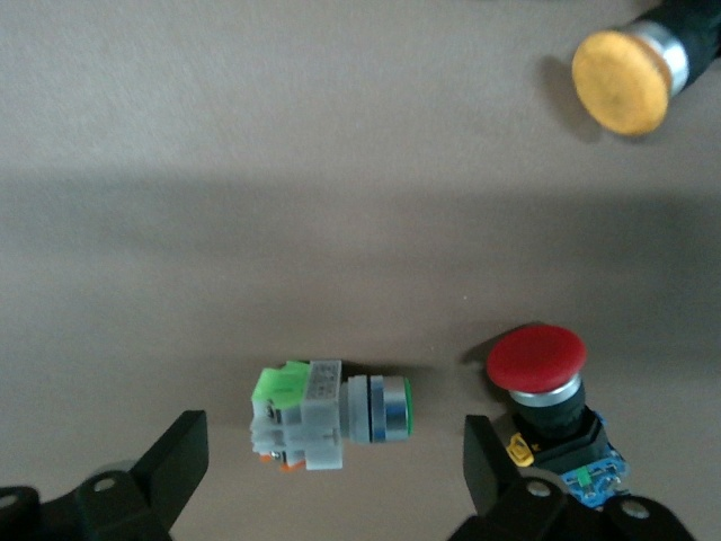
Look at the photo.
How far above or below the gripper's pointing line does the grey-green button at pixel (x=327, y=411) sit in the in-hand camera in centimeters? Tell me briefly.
1.0 centimeters up relative to the gripper axis.

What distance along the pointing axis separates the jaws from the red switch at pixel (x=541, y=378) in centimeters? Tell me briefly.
About 0.6 centimeters, forward only.

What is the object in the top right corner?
A yellow mushroom-head push button

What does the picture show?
Three push-button switches lie on a plain grey surface, with two black gripper fingers at the bottom edge.

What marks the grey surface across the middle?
A broad, dark shadow band

